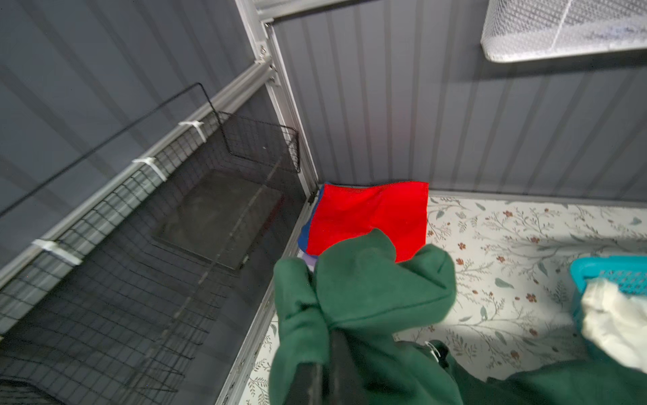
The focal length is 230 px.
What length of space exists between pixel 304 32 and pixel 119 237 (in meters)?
0.482

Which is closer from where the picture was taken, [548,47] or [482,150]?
[548,47]

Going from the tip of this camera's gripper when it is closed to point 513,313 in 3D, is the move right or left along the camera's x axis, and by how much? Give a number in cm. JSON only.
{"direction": "right", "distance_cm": 35.2}

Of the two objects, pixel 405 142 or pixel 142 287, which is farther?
pixel 405 142

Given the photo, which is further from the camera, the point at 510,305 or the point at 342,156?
the point at 342,156

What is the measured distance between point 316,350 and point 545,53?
42.9 centimetres

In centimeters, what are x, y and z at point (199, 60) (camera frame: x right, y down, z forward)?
(-21.0, -22.3, 38.3)

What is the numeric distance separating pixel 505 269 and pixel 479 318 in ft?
0.396

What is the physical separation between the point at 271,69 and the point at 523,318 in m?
0.693

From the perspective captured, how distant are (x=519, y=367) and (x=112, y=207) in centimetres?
63.1

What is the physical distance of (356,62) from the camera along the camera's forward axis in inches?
19.54

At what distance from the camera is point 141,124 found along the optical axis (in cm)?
31.2

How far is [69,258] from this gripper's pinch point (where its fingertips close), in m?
0.305

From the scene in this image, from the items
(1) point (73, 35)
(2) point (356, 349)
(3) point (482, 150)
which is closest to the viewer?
(2) point (356, 349)

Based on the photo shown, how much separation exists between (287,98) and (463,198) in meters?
0.530

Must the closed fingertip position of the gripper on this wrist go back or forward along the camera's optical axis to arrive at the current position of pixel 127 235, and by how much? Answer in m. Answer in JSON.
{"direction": "forward", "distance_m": 0.200}

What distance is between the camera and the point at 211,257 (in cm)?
29.1

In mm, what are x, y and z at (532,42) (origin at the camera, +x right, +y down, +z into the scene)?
(293, -210, 318)

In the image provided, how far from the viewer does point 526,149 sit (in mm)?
515

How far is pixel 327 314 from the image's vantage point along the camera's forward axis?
0.085 metres

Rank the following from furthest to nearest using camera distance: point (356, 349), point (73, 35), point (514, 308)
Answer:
1. point (514, 308)
2. point (73, 35)
3. point (356, 349)

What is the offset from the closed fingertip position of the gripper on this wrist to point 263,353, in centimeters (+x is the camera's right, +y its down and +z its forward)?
(-12.6, 24.3, 38.0)

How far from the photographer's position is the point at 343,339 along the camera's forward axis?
80mm

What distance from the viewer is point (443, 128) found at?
0.539 metres

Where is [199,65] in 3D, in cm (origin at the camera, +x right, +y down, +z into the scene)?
(-21.0, -21.7, 38.3)

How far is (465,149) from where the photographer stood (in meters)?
0.560

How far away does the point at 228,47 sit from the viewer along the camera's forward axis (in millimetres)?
438
